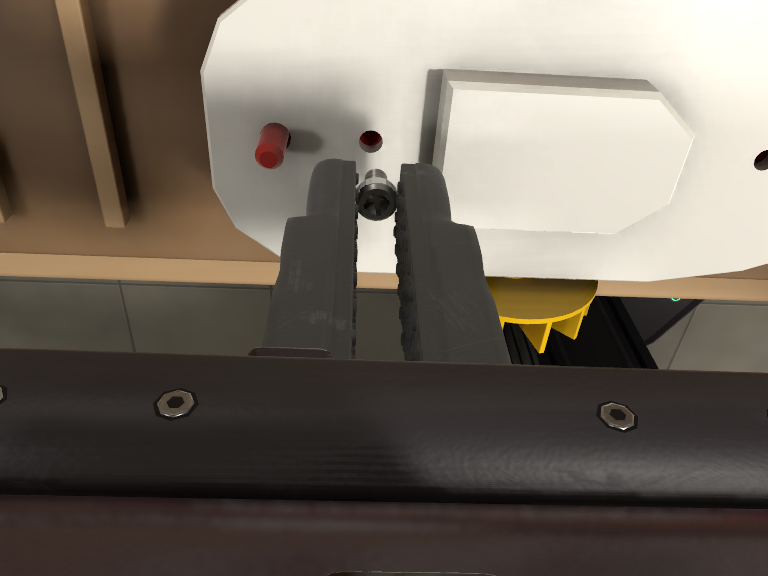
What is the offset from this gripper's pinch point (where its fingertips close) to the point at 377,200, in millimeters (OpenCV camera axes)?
(0, 1, -1)

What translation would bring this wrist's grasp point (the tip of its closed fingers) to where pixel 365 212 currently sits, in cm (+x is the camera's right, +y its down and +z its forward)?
(-0.3, 0.4, -0.2)

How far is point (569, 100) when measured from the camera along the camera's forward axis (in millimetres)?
170

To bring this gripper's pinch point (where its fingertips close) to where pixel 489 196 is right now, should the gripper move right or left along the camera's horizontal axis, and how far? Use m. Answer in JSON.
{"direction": "right", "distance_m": 0.033}

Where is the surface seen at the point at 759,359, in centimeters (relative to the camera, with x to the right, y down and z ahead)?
(86.0, 16.4, 145.7)

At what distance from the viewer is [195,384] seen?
0.07 meters

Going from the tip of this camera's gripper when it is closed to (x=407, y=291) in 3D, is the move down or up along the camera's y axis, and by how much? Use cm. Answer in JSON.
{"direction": "down", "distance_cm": 2.4}

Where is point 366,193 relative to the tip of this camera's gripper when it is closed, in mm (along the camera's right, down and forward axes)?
(-2, 0, -5)

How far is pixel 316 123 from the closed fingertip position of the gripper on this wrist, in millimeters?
37

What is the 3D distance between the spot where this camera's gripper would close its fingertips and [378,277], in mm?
139

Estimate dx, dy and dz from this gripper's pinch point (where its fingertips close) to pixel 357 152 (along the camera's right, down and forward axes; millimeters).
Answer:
(-6, -17, 28)

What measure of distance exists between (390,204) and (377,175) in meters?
0.01

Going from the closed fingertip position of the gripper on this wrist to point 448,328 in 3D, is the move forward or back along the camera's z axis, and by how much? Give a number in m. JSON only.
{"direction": "back", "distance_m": 0.058}

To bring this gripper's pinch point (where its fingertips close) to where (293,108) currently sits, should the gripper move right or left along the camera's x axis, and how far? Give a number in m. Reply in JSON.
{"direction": "left", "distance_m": 0.024}

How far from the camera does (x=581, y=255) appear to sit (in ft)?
0.71

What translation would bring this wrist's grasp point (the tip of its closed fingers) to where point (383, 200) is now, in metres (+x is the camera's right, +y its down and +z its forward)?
(0.002, 0.001, -0.001)

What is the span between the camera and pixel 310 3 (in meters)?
0.17

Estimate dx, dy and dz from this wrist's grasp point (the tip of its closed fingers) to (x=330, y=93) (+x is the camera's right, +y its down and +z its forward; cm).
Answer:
(-1.3, -3.2, 1.7)
